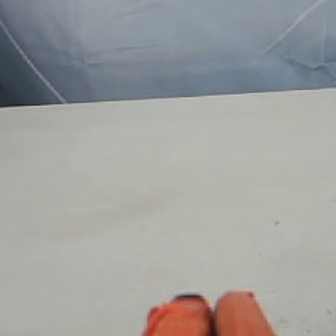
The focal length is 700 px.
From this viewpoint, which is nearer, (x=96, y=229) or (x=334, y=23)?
(x=96, y=229)

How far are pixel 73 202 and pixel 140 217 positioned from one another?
0.196 ft

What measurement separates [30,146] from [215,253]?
9.18 inches

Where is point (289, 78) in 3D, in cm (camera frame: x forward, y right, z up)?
(76.2, 13.3, 9.9)

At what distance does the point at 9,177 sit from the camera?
58.3cm

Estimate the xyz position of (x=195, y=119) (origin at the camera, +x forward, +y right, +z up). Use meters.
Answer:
(0.656, 0.025, 0.046)

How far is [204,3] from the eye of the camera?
28.36 inches

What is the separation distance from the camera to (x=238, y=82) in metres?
0.76

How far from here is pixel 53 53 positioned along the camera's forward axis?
2.523 ft

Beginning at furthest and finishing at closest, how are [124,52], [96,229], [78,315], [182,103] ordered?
1. [124,52]
2. [182,103]
3. [96,229]
4. [78,315]

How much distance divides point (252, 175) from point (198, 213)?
0.07m

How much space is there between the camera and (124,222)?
514 millimetres

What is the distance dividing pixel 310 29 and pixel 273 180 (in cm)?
25.3

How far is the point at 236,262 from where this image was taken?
1.515 feet

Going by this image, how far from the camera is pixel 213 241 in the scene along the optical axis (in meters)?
0.48

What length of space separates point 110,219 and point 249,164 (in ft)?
0.42

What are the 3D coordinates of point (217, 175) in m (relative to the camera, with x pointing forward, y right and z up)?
(0.563, 0.040, -0.006)

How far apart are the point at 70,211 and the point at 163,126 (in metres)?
0.15

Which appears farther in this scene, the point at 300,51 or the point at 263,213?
the point at 300,51

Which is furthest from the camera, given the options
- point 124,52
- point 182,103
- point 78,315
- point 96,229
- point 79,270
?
point 124,52

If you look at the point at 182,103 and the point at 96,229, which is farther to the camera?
the point at 182,103

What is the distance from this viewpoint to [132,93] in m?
0.77

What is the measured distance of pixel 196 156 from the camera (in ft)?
1.94
